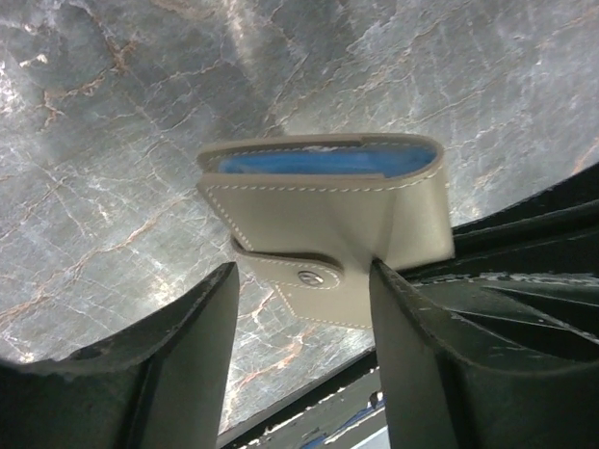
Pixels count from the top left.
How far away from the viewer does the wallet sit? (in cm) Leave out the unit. 12.2
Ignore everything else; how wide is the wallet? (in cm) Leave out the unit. 7.4
